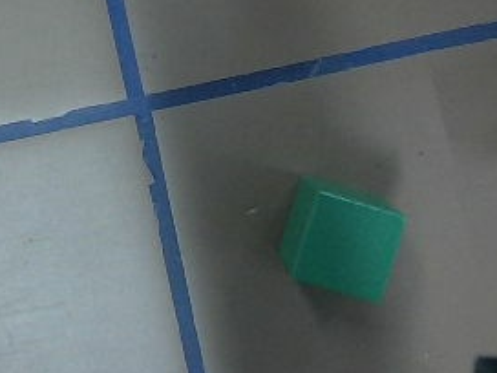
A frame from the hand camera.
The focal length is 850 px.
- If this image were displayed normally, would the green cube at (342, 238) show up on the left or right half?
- right
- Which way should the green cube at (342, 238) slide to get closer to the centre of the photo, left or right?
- left
